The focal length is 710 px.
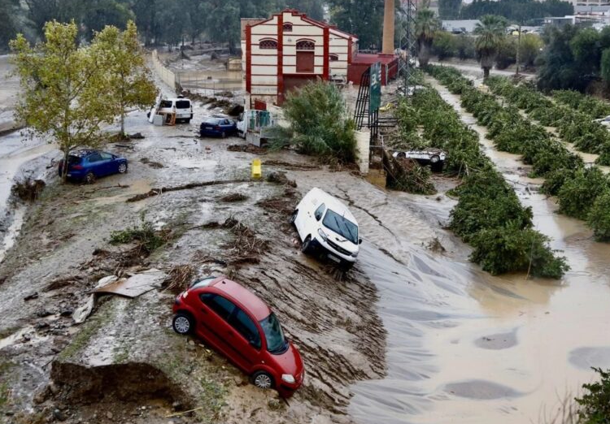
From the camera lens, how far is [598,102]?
2541 inches

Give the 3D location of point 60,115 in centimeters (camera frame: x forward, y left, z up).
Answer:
(2834, 972, 383)

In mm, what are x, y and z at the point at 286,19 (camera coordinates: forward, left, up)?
(47246, 1212, 12717)

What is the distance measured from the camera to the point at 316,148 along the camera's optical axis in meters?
31.9

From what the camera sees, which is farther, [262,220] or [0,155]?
[0,155]

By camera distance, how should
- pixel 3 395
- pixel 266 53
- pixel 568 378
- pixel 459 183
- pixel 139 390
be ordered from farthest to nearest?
pixel 266 53 > pixel 459 183 > pixel 568 378 > pixel 139 390 > pixel 3 395

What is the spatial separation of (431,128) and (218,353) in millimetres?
36092

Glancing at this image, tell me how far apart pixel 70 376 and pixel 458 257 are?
1548cm

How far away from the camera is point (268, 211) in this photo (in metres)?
21.9

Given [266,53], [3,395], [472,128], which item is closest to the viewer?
[3,395]

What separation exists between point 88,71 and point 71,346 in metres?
19.6

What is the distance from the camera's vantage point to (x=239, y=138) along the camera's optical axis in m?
37.7

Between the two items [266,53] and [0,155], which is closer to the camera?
[0,155]

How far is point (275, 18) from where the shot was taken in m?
47.2

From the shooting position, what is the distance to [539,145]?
41697 mm

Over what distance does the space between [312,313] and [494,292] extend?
7.27m

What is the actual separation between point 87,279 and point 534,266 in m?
13.7

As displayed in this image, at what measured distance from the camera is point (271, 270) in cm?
1700

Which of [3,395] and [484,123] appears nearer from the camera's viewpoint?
[3,395]

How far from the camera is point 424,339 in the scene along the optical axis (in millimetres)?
17109

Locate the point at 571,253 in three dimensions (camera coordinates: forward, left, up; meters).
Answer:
(25.73, -9.60, -1.48)

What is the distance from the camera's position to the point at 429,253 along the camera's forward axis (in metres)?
23.4

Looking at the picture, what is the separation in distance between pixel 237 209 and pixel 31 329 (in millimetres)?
9024
